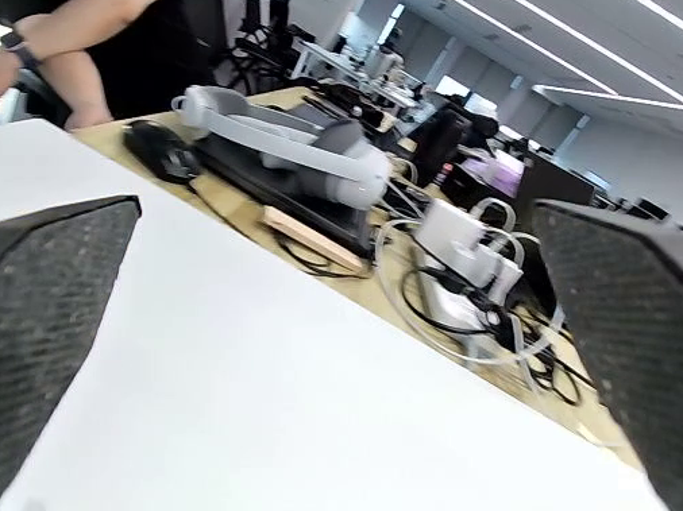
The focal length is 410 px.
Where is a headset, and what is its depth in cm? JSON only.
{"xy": [339, 166], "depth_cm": 53.0}
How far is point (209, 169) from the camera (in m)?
0.54
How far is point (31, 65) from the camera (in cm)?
73.8
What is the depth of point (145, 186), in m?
0.43
